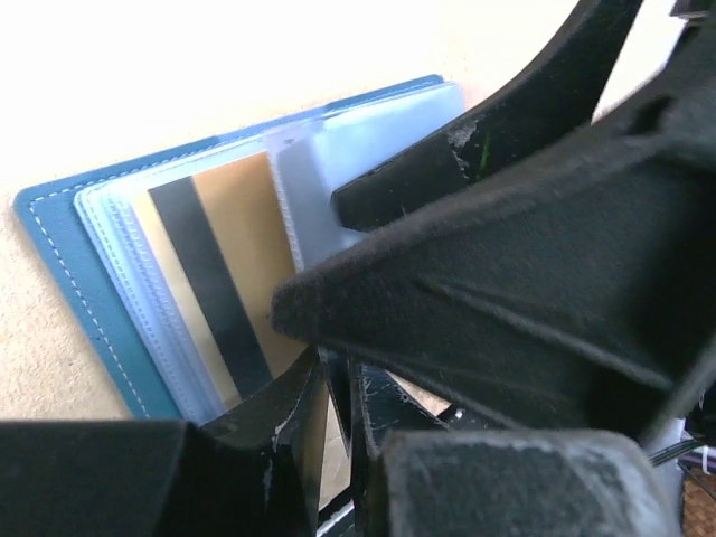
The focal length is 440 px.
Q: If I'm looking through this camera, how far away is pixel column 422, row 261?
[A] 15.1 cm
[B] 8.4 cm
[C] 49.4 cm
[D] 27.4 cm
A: B
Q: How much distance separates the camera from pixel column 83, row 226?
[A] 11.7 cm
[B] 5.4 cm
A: A
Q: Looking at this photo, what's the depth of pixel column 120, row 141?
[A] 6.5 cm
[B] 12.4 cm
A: B
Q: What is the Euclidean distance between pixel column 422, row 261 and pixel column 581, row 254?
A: 2.8 cm.
